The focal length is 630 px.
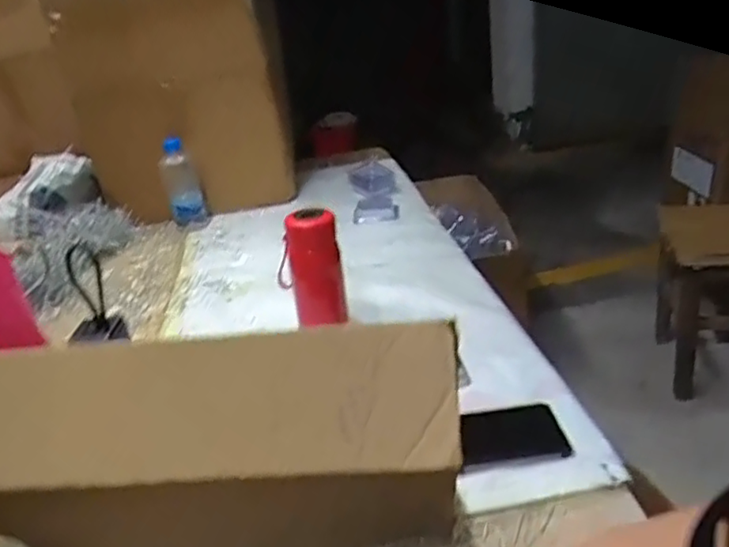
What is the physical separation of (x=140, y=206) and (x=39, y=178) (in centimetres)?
26.7

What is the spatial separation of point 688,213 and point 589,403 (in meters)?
0.746

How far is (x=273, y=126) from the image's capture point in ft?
4.225

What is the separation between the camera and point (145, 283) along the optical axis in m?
1.127

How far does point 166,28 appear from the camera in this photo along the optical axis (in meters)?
1.244

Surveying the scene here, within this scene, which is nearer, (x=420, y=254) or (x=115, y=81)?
(x=420, y=254)

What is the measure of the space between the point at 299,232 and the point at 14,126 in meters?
1.297

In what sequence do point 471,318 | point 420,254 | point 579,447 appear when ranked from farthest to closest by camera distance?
1. point 420,254
2. point 471,318
3. point 579,447

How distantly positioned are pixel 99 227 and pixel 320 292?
59.4 centimetres

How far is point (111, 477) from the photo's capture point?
0.398 metres

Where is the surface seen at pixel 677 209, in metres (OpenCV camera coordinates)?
(0.989, -0.201, 2.003)

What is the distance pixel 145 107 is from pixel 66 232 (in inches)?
13.43

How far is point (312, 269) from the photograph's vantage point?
0.860 meters

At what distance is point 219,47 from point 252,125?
0.160 meters

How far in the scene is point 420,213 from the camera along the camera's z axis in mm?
1277

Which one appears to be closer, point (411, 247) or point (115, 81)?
point (411, 247)

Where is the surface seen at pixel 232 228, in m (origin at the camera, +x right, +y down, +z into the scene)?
(-0.270, -0.093, 1.290)

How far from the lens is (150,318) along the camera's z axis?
1.023 m

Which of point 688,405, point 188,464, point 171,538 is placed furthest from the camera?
point 688,405

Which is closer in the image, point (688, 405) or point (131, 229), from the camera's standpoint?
point (131, 229)

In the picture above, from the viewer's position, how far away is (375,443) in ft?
1.252

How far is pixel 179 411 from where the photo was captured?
389 millimetres

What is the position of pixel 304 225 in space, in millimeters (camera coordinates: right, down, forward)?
(-78, -63, 828)
